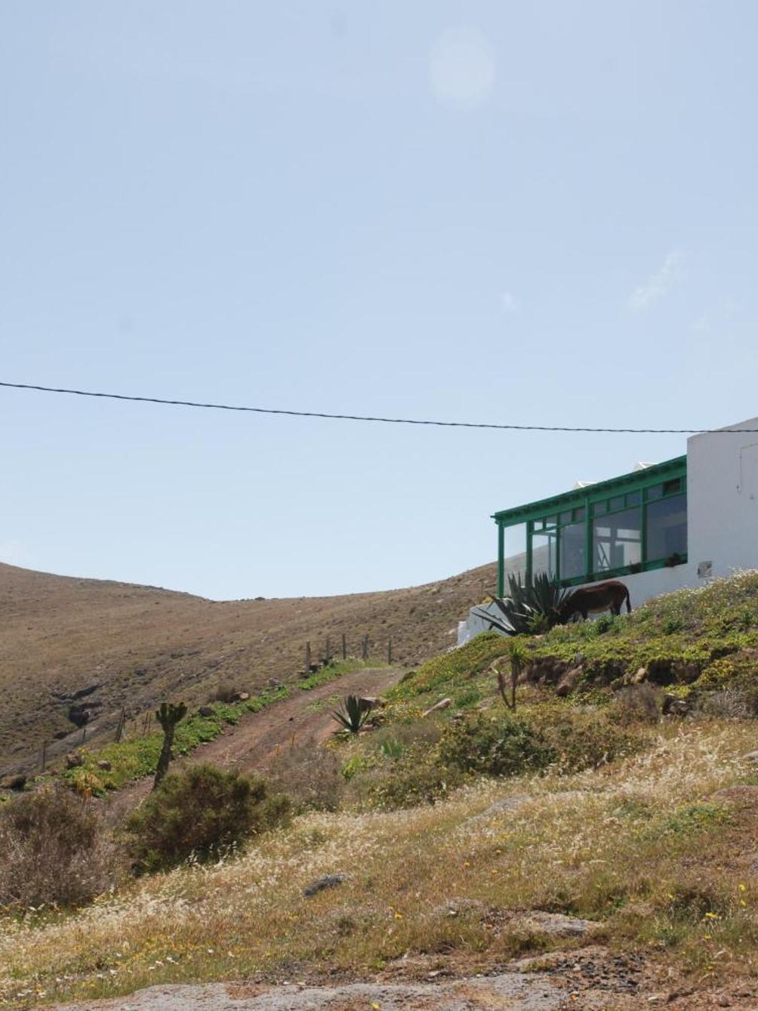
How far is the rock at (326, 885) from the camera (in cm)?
1029.7
